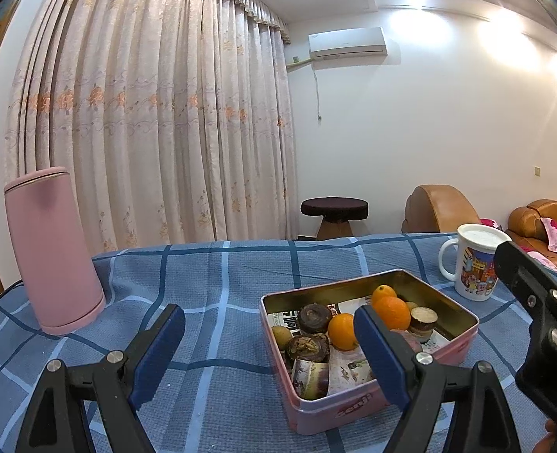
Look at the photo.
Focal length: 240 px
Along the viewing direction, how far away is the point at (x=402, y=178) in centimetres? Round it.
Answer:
219
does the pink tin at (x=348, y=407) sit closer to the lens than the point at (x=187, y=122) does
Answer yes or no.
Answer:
Yes.
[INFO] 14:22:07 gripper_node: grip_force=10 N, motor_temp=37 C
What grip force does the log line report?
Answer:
The log line reports a grip force of 10 N.
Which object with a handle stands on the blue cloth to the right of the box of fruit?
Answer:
A mug stands on the blue cloth to the right of the box of fruit.
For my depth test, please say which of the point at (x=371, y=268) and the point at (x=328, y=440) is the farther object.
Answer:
point at (x=371, y=268)
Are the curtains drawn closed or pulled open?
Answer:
Drawn closed
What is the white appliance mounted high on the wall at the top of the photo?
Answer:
An air conditioner
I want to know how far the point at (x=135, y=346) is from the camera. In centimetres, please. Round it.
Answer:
7
